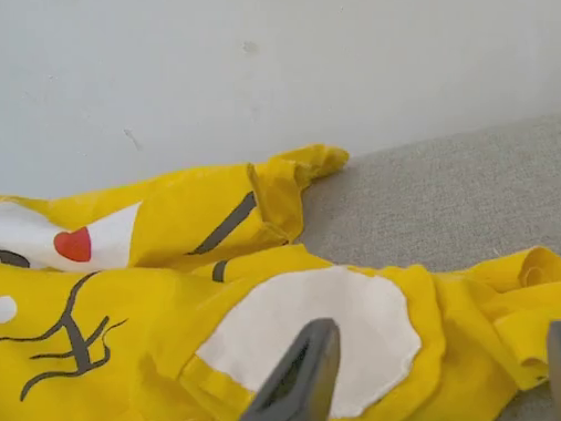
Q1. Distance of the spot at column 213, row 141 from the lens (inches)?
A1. 19.6 in.

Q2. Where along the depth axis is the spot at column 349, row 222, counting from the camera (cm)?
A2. 28.1 cm.

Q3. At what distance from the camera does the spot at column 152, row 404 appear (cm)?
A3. 18.7 cm.

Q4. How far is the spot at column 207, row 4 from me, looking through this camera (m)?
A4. 0.429 m.

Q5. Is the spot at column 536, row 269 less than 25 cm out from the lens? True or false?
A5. True.

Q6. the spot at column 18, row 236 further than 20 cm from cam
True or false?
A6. True.

